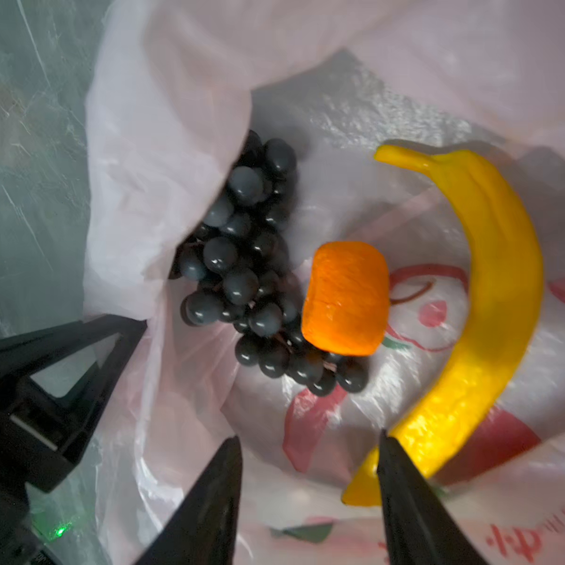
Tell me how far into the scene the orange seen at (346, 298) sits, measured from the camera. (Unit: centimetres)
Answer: Depth: 14.5 cm.
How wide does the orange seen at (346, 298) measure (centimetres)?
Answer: 4.0 cm or so.
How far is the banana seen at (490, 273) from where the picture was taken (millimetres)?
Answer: 139 mm, roughly.
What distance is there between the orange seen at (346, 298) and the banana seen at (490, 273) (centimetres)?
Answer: I'd say 6.3 cm.
